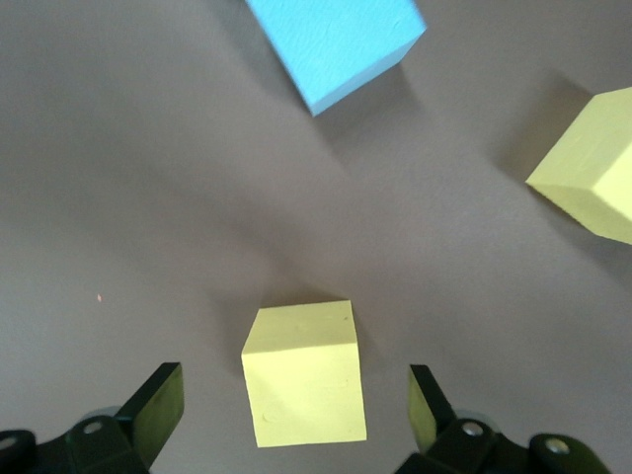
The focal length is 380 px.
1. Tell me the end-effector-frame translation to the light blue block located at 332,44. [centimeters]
right by 1.6 centimeters / up by 14.7 centimeters / forward by 1.4 centimeters
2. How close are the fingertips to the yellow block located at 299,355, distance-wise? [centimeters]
3.9 centimeters
